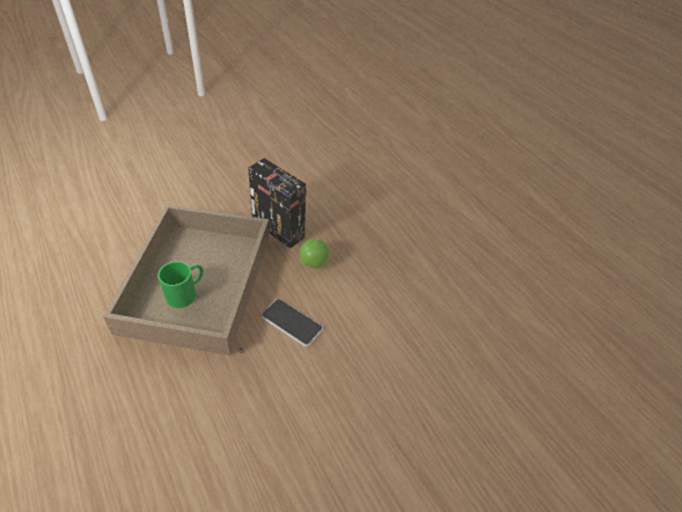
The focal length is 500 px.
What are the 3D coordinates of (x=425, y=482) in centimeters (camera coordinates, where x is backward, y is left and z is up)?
(-101.4, -17.0, -45.7)

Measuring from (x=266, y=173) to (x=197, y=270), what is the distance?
32.3cm

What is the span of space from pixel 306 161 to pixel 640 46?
1775 mm

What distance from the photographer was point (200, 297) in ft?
4.197

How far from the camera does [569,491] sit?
1.027 meters

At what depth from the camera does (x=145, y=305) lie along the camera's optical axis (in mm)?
1249

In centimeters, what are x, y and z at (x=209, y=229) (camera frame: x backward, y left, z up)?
(-143.6, 38.4, 7.6)

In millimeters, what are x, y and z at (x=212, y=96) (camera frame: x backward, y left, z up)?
(-1934, 501, 619)

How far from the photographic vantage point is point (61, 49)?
2121 millimetres

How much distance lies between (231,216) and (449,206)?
26.62 inches

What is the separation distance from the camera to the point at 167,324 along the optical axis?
44.48 inches

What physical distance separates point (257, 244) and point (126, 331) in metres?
0.392

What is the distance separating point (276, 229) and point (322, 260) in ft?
0.587

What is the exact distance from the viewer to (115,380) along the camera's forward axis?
3.629ft

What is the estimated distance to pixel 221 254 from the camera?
138.5cm

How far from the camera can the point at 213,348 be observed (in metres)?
1.158

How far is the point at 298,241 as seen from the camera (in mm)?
1433

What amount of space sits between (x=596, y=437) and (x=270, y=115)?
4.735ft
